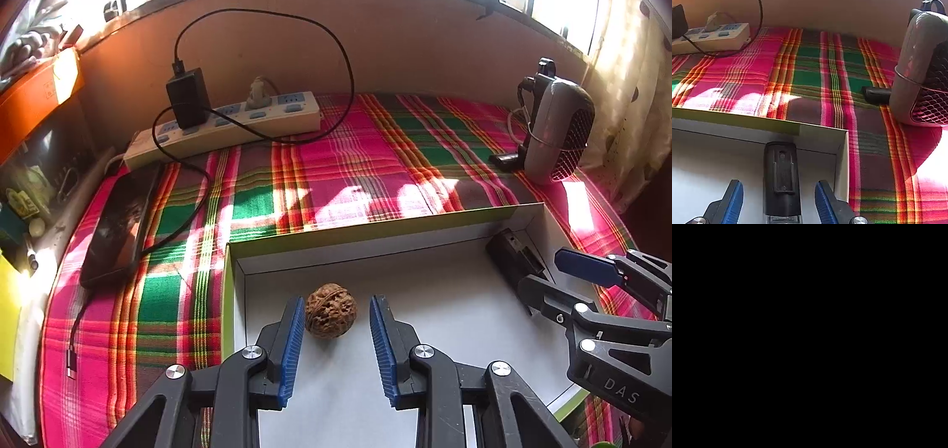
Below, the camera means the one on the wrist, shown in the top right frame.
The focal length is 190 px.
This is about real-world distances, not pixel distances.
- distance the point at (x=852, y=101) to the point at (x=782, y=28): 24.2 centimeters
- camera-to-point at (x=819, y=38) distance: 35.1 centimeters
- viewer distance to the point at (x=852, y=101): 22.7 centimeters
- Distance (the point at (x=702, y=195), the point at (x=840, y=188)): 11.0 centimeters
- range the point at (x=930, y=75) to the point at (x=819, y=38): 24.2 centimeters
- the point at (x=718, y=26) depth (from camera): 31.1 centimeters
